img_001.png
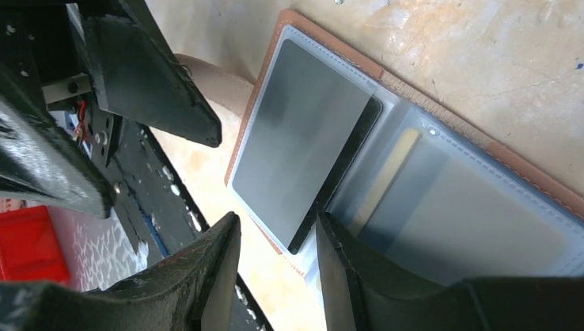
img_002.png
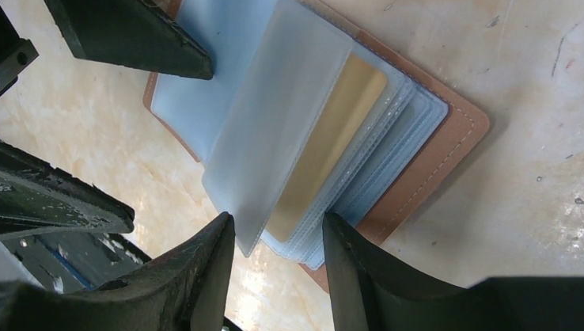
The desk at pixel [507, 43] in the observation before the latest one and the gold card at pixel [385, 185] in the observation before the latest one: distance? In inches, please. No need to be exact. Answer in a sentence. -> The 3D distance between the desk at pixel [507, 43] in the observation before the latest one and the gold card at pixel [385, 185] in the observation before the latest one comes to 2in.
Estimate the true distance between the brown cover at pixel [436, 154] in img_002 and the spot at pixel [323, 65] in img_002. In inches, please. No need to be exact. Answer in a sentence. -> The estimated distance from the spot at pixel [323, 65] in img_002 to the brown cover at pixel [436, 154] in img_002 is 2in.
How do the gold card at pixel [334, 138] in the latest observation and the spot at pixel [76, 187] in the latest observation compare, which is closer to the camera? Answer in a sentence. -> For the gold card at pixel [334, 138] in the latest observation versus the spot at pixel [76, 187] in the latest observation, closer to the camera is the spot at pixel [76, 187] in the latest observation.
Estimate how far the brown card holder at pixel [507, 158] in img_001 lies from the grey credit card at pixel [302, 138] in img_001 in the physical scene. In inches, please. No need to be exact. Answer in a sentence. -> distance from the grey credit card at pixel [302, 138] in img_001 to the brown card holder at pixel [507, 158] in img_001 is roughly 3in
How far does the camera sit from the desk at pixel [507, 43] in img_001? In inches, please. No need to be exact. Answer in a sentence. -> The distance from the camera to the desk at pixel [507, 43] in img_001 is 4in.
